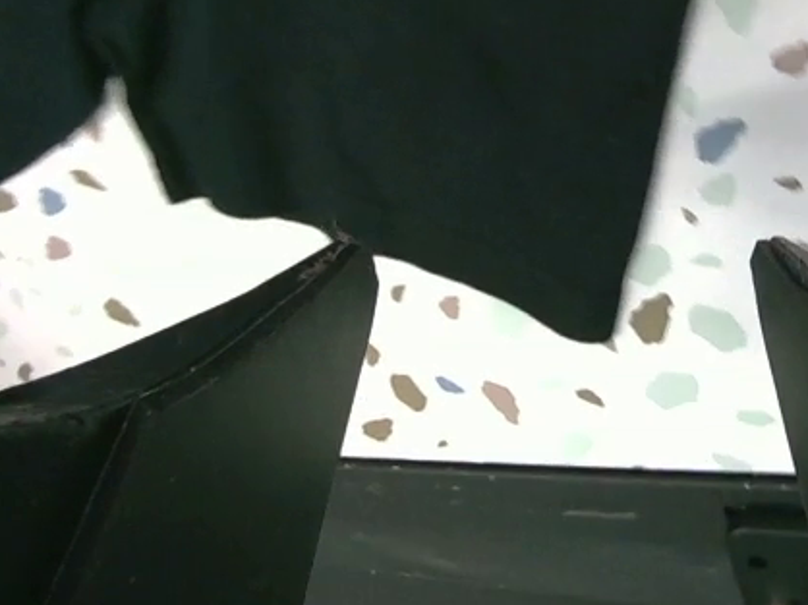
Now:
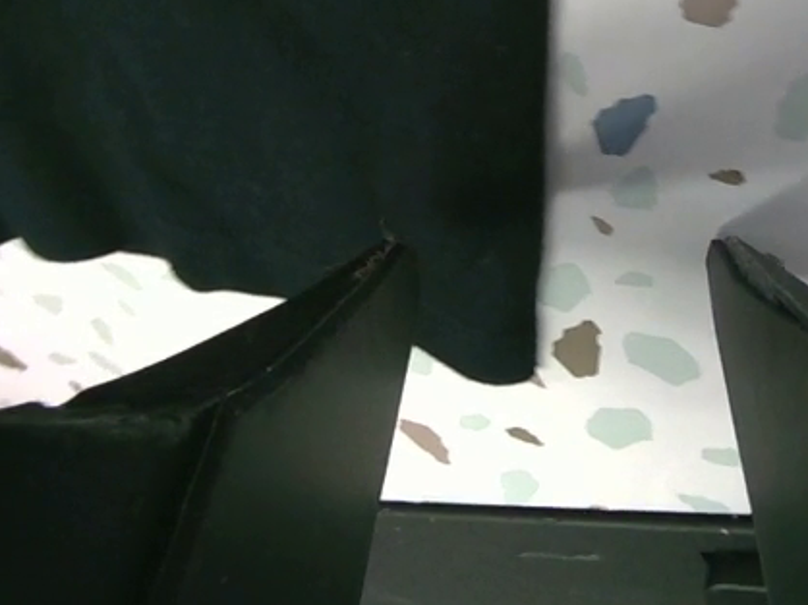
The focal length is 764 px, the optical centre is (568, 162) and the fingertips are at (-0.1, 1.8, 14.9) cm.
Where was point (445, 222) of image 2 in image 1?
[573, 204]
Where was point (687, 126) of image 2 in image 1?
[764, 144]
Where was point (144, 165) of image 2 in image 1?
[330, 144]
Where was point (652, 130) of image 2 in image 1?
[738, 145]
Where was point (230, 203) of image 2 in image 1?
[392, 180]
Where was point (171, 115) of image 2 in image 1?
[365, 106]
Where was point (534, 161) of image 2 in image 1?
[648, 162]
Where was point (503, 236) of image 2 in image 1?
[615, 218]
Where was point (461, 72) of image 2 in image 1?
[607, 92]
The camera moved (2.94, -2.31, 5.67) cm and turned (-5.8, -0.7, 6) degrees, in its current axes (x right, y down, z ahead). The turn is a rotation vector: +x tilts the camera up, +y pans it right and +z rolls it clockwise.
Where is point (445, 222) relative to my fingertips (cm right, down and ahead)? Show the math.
In image 1: (573, 204)
Lens distortion: small
Without the rotation = (573, 204) rotated by (5.8, 0.7, -6) degrees = (583, 125)
Disparity in x = 583 - 445 = 138 px
Pixels from centre = 583 - 568 = 15 px
Depth = (focal length * move right - pixels from centre * move ahead) / disparity = (764 * 2.94 - 15 * 5.67) / 138 = (2246.16 - 85.05) / 138 = 2161.11 / 138 = 15.7 cm
Right of the camera = (x - centre x) * depth / focal length = (445 - 568) * 15.7 / 764 = -2.5 cm
Down from the camera = (y - centre y) * depth / focal length = (222 - 162) * 15.7 / 764 = 1.2 cm
From the fingertips = (right, down, depth) - fingertips = (-2.5, 1.2, 15.7) - (-0.1, 1.8, 14.9) = (-2.4, -0.6, 0.8) cm
Between the fingers? maybe
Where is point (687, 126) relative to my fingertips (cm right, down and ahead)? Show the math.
In image 1: (764, 144)
Lens distortion: small
Without the rotation = (764, 144) rotated by (5.8, 0.7, -6) degrees = (769, 45)
Disparity in x = 769 - 687 = 82 px
Pixels from centre = 769 - 568 = 201 px
Depth = (focal length * move right - pixels from centre * move ahead) / disparity = (764 * 2.94 - 201 * 5.67) / 82 = (2246.16 - 1139.67) / 82 = 1106.49 / 82 = 13.5 cm
Right of the camera = (x - centre x) * depth / focal length = (687 - 568) * 13.5 / 764 = 2.1 cm
Down from the camera = (y - centre y) * depth / focal length = (126 - 162) * 13.5 / 764 = -0.6 cm
From the fingertips = (right, down, depth) - fingertips = (2.1, -0.6, 13.5) - (-0.1, 1.8, 14.9) = (2.2, -2.4, -1.4) cm
Between the fingers? no
